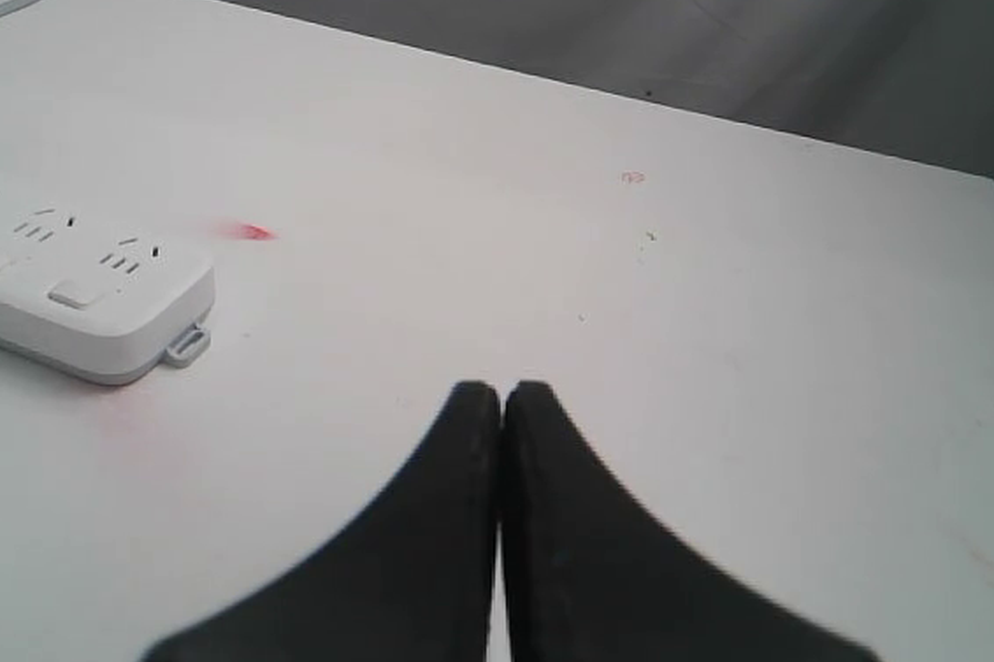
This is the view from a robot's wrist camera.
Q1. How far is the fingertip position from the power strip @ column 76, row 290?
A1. 27.6 cm

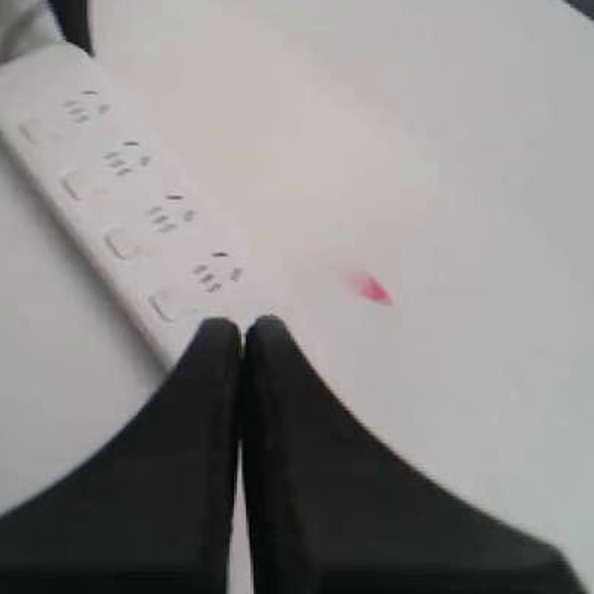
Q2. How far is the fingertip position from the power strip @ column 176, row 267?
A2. 27.8 cm

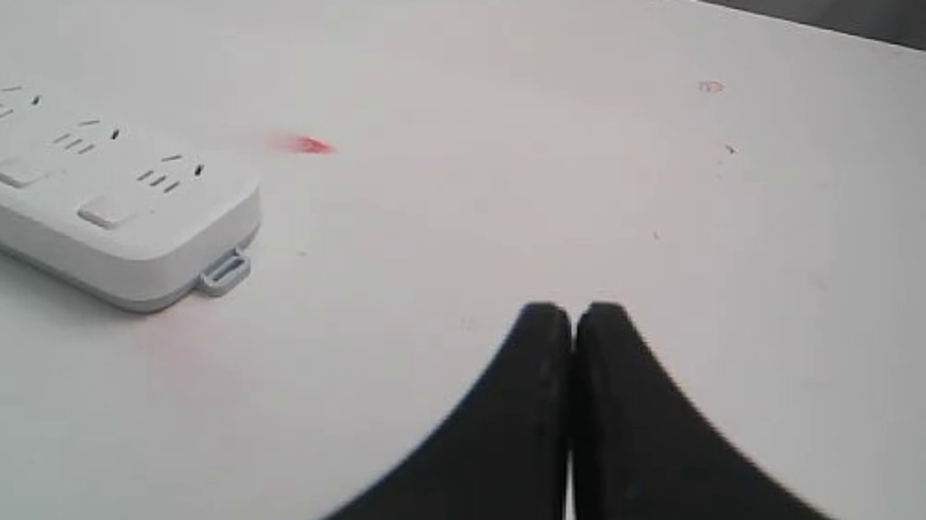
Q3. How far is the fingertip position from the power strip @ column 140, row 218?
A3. 26.9 cm

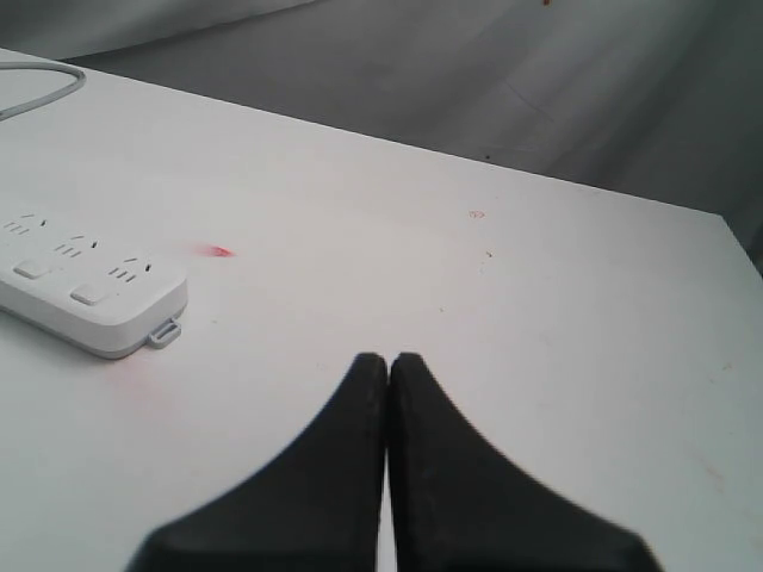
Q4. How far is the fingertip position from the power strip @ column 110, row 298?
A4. 26.9 cm

